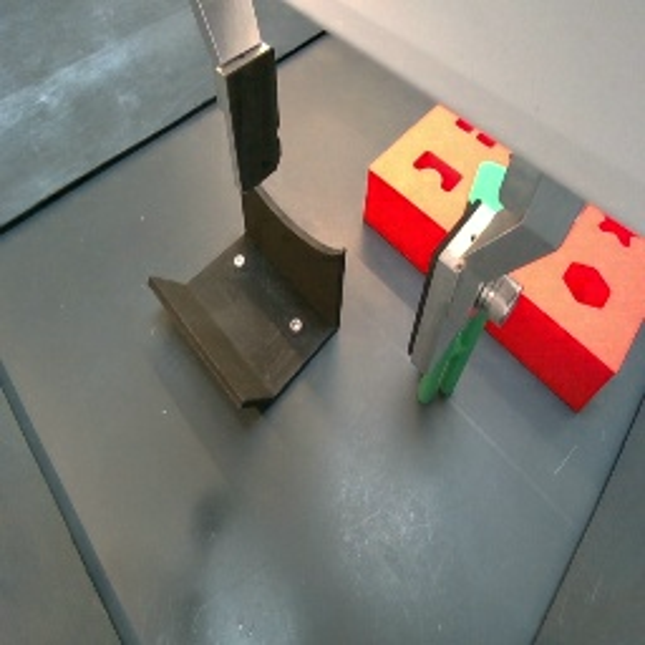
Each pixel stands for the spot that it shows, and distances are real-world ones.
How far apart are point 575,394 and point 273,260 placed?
0.263 m

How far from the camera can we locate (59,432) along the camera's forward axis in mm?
300

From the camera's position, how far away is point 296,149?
45.4 cm

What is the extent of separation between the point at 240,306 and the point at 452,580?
228 millimetres

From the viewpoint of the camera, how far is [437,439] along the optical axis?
0.302 meters

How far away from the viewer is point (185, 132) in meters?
0.465

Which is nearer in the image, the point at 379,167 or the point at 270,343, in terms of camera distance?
the point at 270,343

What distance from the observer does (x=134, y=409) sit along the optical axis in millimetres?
309

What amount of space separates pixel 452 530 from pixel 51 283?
1.240 ft

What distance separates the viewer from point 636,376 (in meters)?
0.328

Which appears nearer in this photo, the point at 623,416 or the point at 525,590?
the point at 525,590

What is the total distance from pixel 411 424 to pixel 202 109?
38.0 cm

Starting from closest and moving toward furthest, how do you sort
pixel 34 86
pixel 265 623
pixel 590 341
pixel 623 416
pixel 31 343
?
1. pixel 265 623
2. pixel 590 341
3. pixel 623 416
4. pixel 31 343
5. pixel 34 86

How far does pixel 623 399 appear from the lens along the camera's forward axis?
12.56 inches

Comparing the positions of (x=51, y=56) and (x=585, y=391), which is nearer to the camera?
(x=585, y=391)

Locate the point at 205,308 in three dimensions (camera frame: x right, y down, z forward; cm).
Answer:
(-9.6, -0.9, 34.5)

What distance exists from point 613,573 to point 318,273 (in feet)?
0.799

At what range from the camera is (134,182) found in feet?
1.396

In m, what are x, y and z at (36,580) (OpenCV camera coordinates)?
(-0.164, 0.114, 0.229)

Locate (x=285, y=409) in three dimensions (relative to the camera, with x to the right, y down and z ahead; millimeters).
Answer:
(-23, 52, 312)

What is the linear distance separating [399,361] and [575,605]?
16.7 cm

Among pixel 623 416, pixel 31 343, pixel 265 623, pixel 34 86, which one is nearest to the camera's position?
pixel 265 623

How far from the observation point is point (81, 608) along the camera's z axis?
0.763 feet
